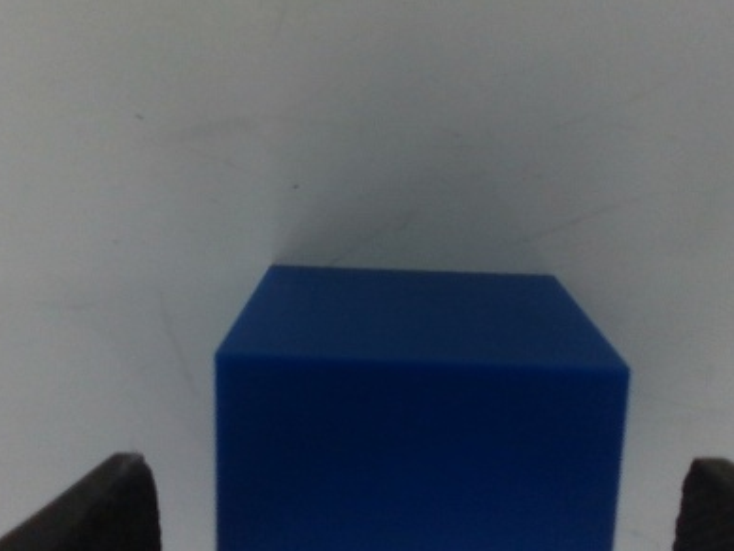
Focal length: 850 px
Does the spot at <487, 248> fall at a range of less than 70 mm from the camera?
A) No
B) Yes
A)
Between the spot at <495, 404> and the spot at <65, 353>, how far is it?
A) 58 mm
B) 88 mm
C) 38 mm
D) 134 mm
B)
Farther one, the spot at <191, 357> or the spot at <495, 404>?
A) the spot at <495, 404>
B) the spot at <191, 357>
B)
